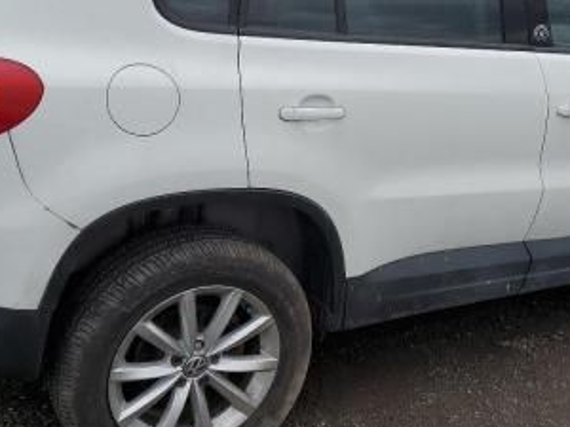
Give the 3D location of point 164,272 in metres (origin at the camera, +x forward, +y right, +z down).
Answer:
(2.75, -0.32, 0.16)

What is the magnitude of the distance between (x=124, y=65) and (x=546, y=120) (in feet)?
4.73

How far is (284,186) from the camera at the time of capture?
111 inches

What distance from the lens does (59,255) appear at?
263cm

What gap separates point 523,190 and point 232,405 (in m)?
1.17

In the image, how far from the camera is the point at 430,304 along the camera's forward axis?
331 centimetres

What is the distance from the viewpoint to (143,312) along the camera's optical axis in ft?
9.08

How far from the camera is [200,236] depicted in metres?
2.83

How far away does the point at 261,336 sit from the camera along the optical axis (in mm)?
3033

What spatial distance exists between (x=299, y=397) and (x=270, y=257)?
0.75 m

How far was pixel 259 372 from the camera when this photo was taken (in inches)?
121

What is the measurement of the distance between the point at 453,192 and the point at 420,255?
9.0 inches

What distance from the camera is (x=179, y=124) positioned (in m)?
2.65

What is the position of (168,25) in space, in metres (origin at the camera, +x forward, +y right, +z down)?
(2.66, -0.31, -0.49)

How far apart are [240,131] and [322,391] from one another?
1.18m

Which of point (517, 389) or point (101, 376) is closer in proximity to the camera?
point (101, 376)

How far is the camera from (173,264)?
2757 mm

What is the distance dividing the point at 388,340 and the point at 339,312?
2.65 ft

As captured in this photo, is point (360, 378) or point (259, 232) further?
point (360, 378)

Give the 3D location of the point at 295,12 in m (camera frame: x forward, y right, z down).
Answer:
(2.86, 0.03, -0.58)

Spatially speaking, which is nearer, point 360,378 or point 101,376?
point 101,376
